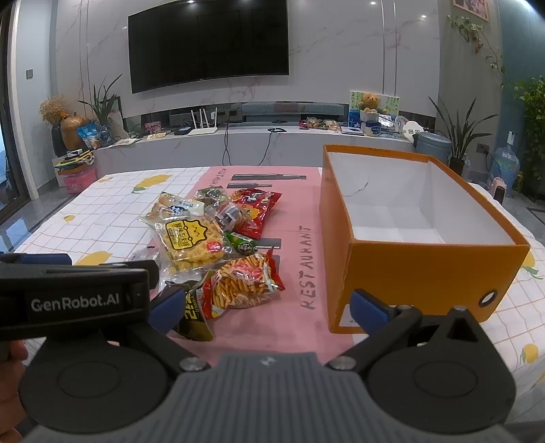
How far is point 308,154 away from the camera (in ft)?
5.20

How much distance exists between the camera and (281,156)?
1613 mm

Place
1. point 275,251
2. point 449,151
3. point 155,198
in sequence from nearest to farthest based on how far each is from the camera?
point 275,251 → point 155,198 → point 449,151

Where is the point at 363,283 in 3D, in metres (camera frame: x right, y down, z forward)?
(0.080, 0.045, 0.202)

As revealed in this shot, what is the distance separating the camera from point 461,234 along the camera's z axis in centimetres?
30.4

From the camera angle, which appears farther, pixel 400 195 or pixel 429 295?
pixel 400 195

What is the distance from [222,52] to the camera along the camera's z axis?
140.3 cm

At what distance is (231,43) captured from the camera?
136.2 centimetres

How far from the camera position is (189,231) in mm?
334

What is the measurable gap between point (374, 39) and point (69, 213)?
1961 mm

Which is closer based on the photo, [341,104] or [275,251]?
[275,251]

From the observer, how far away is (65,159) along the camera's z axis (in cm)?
157.5

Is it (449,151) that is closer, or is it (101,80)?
(449,151)

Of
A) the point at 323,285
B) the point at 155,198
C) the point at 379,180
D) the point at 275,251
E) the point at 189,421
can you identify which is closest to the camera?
the point at 189,421

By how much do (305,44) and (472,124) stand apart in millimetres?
1471

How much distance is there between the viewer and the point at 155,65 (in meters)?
1.46

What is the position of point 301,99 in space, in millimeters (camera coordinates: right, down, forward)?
(234, -916, 1633)

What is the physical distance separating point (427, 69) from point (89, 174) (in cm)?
276.3

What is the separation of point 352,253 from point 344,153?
0.28 meters

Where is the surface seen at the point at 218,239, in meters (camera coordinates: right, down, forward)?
(-0.066, 0.012, 0.336)

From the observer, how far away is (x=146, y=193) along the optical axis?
572 millimetres

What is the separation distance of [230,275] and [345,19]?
6.167 ft

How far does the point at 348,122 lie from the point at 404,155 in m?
1.44
